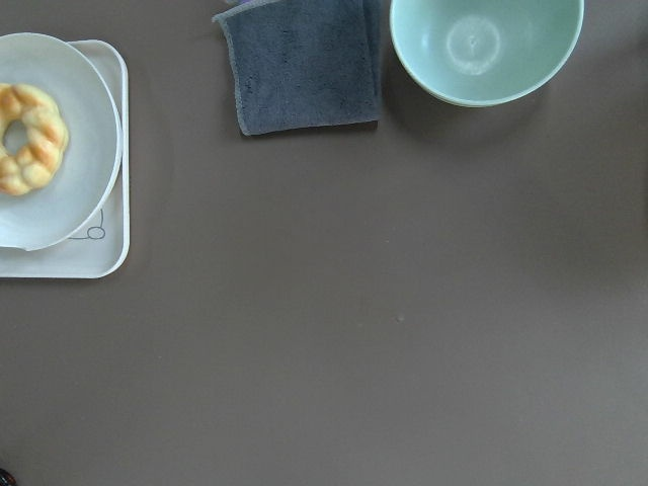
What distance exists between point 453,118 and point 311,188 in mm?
134

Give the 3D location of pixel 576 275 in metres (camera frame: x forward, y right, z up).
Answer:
(0.377, 0.203, -0.028)

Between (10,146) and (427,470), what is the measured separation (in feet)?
1.594

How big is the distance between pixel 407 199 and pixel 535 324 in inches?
5.73

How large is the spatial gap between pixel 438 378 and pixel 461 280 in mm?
84

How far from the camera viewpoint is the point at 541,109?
38.2 centimetres

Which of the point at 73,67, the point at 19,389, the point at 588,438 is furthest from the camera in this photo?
the point at 19,389

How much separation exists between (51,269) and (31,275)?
0.018 metres

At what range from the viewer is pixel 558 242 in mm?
380

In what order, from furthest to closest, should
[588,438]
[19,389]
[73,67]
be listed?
[19,389]
[73,67]
[588,438]

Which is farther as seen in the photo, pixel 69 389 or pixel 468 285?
pixel 69 389

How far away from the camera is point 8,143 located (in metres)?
0.450

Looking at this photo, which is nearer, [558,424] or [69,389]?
[558,424]

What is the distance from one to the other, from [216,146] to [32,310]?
244 millimetres

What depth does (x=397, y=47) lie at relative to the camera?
1.137 feet

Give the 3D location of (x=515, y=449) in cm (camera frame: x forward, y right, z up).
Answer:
(38.4, 15.7, -17.1)

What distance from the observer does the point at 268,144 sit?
0.419 metres

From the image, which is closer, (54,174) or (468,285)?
(468,285)

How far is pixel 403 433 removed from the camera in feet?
1.310

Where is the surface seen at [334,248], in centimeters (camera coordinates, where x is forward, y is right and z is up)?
(40.9, 0.8, -0.6)

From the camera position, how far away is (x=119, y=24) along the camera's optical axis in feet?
1.446

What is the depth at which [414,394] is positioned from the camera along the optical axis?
398 millimetres

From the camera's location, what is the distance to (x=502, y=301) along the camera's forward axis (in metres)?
0.387
